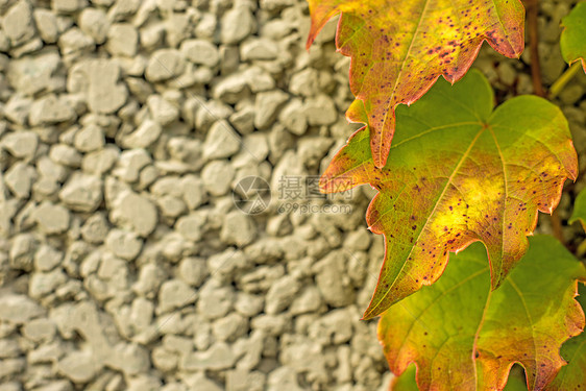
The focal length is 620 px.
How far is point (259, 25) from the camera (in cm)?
26.4
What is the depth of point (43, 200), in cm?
26.0
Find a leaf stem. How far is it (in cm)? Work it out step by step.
Position in the image: (564, 79)
Edge pixels: (550, 98), (579, 62)
Size in the image = √((579 - 550)² + (98 - 62)²) = 46 px
Actual size ≈ 1.8 cm
Distance = focal length · actual size / size in the image = 620 · 1.8 / 46 = 24.3 cm
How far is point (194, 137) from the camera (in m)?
0.267
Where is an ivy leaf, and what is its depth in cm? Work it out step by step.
Position in the image: (458, 181)
Edge pixels: (374, 231), (562, 115)
Size in the image = √((562 - 374)² + (231 - 115)²) = 221 px
Actual size ≈ 7.3 cm
Distance = focal length · actual size / size in the image = 620 · 7.3 / 221 = 20.5 cm
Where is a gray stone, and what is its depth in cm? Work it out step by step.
Position in the image: (335, 280)
Edge pixels: (327, 254), (341, 306)
Size in the image = √((341 - 327)² + (306 - 254)²) = 54 px
Actual size ≈ 2.3 cm
Distance = focal length · actual size / size in the image = 620 · 2.3 / 54 = 26.4 cm
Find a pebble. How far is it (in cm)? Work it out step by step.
Position in the image: (135, 213)
Edge pixels: (114, 200), (154, 226)
Size in the image = √((154 - 114)² + (226 - 200)²) = 48 px
Actual size ≈ 2.0 cm
Distance = focal length · actual size / size in the image = 620 · 2.0 / 48 = 25.8 cm
